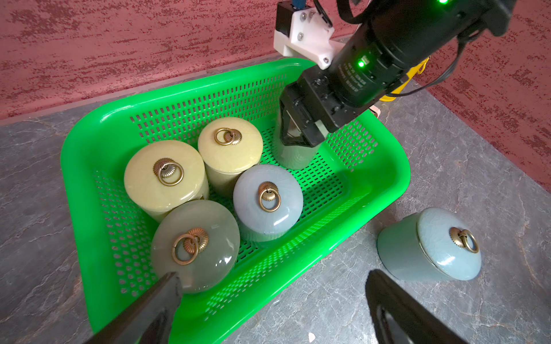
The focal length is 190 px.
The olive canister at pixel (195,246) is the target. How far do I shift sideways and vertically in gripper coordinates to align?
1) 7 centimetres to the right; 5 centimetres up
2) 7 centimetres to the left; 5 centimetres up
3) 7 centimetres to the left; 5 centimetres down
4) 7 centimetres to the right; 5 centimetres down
3
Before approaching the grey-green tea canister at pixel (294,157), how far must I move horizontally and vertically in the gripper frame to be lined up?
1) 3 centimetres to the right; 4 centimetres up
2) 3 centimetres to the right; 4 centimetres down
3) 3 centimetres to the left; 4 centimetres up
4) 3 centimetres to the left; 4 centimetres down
2
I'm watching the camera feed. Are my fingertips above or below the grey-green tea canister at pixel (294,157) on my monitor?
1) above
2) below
2
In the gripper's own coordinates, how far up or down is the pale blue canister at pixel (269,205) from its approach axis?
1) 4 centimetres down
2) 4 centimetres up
1
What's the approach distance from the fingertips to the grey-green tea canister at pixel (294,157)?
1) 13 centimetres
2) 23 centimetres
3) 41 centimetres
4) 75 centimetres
2
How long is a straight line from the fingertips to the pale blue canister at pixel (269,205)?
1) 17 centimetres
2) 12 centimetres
2
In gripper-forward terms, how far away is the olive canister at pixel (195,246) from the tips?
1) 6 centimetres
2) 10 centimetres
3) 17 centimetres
1
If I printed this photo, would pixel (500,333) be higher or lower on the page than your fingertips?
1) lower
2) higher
1
